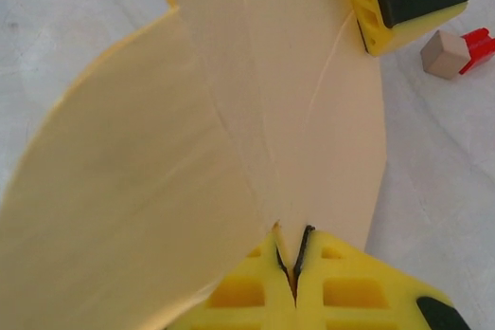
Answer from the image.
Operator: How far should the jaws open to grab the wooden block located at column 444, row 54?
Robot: about 1.6 inches
